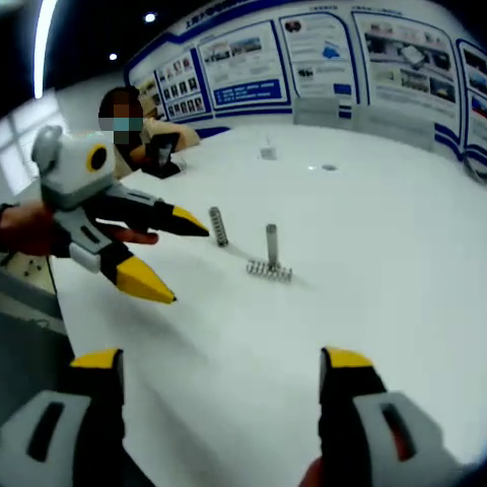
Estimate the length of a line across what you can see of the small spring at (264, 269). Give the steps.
True size ≈ 5.4 cm
Edges: (246, 265), (291, 276)
Apparent size = sqrt((291 - 246)^2 + (276 - 265)^2) = 46 px
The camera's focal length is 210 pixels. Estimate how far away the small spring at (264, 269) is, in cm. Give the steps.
Depth = focal length * true size / apparent size = 210 * 5.4 / 46 = 24.7 cm
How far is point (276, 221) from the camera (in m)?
0.311
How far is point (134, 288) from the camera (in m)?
0.148
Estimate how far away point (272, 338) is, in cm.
17.9
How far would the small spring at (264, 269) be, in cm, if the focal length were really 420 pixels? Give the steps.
Depth = focal length * true size / apparent size = 420 * 5.4 / 46 = 49.3 cm
